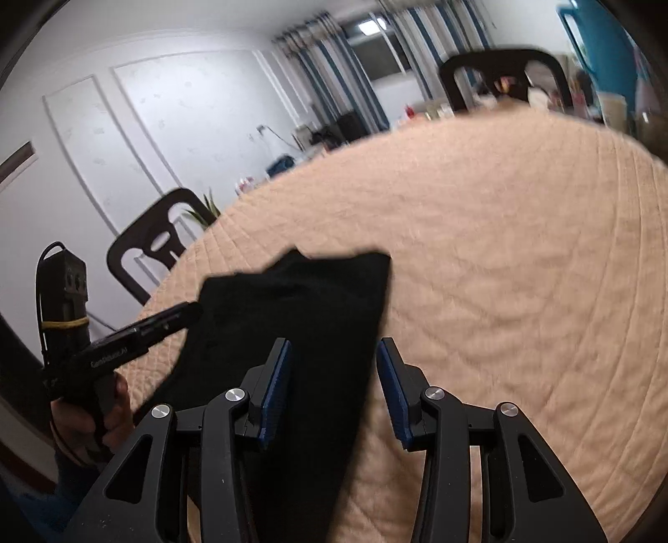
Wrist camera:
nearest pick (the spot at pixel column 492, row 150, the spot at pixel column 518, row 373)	The spot at pixel column 518, row 373
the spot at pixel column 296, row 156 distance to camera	2991 millimeters
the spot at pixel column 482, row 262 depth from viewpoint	160 millimeters
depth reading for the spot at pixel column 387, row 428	112 millimeters
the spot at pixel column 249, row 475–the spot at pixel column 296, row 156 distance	3362 millimeters
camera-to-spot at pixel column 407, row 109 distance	2003 millimeters
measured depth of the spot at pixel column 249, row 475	106 millimeters
